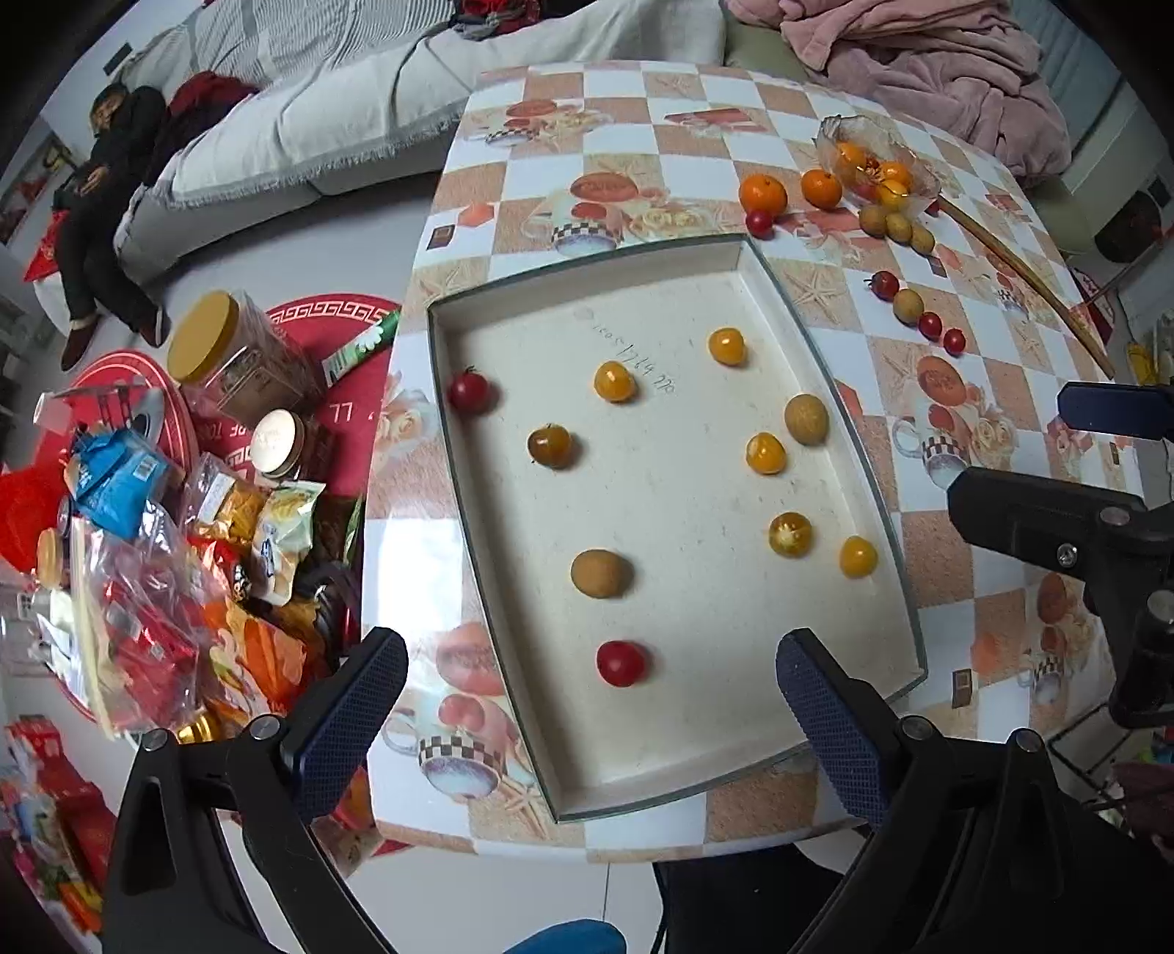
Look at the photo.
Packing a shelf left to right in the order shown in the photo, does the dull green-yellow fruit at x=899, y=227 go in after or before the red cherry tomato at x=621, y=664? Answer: After.
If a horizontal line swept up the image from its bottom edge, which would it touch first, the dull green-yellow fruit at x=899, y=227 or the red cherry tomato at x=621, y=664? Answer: The red cherry tomato.
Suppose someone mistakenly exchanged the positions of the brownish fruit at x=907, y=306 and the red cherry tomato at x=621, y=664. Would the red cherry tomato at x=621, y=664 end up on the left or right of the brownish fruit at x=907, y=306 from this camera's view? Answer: Right.
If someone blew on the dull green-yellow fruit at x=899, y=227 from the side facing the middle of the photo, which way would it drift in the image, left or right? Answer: Right.
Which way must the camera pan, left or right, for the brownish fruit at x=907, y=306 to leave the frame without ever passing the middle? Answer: Left.
